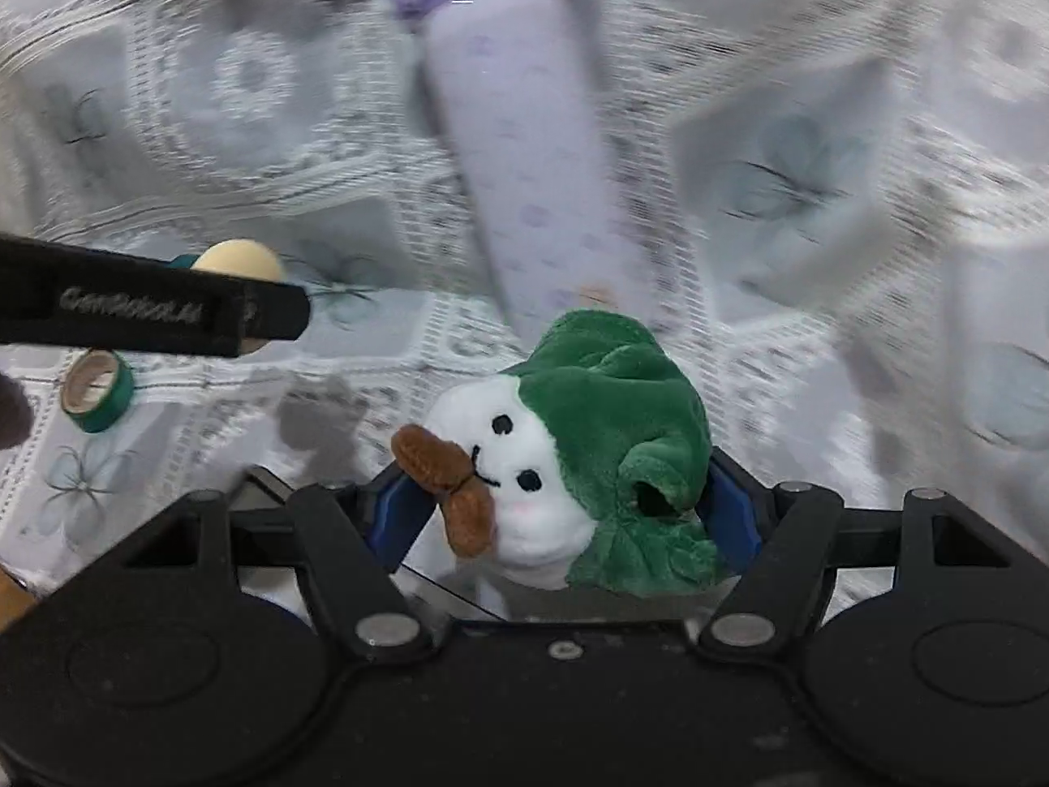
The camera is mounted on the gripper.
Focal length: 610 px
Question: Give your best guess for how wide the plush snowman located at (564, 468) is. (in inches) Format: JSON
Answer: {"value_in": 2.2}

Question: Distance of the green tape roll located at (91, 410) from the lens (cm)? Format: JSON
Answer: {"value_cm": 24.2}

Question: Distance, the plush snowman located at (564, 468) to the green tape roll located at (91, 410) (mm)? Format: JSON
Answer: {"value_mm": 279}

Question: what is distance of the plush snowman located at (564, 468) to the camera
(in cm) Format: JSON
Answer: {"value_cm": 11.7}

